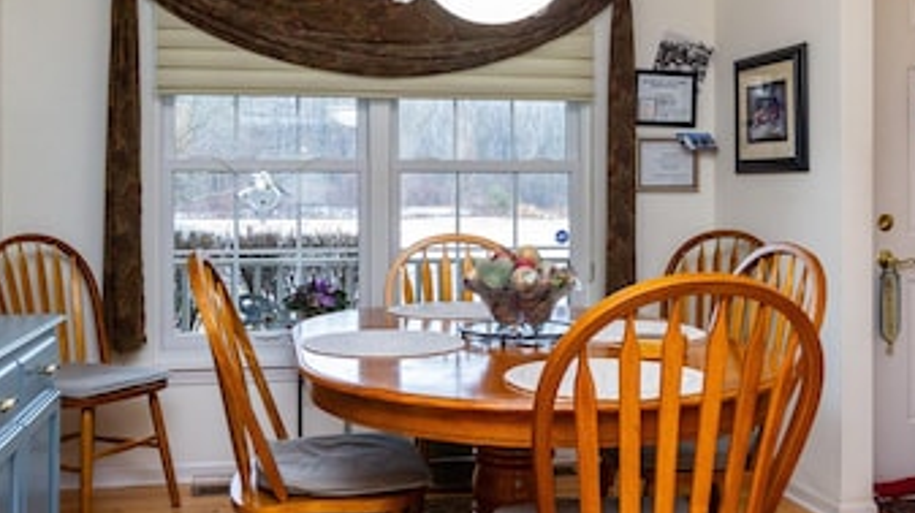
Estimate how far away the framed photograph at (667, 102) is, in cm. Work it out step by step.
Edges: (636, 98), (697, 98)
Real span ≈ 25.7 cm
Span in the image = 697 − 636 = 61 px
Focal length ≈ 940 px
Distance from the camera = focal length × real span / span in the image = 940 × 25.7 / 61 = 396.0 cm
